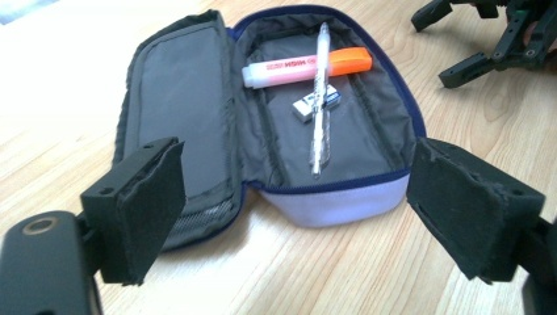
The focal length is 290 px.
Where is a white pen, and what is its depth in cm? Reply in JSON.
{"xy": [319, 142], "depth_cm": 23.9}
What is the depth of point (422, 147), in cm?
9.3
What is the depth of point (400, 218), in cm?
21.7
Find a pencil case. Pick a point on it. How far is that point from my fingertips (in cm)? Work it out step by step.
Where the fingertips would meet: at (303, 162), depth ≈ 11.2 cm
Pencil case: at (191, 101), depth ≈ 23.2 cm
Forward = object depth - fingertip depth = 23.2 - 11.2 = 12.0 cm
Right of the fingertips ≈ -8.1 cm
Down from the fingertips ≈ -4.8 cm
Total distance = sqrt(forward^2 + right^2 + down^2) = sqrt(12.0^2 + (-8.1)^2 + (-4.8)^2) = 15.3 cm
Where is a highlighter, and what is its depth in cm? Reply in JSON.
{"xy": [275, 72], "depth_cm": 25.7}
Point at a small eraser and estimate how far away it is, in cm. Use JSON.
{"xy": [302, 105], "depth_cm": 25.2}
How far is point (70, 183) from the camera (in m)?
0.23
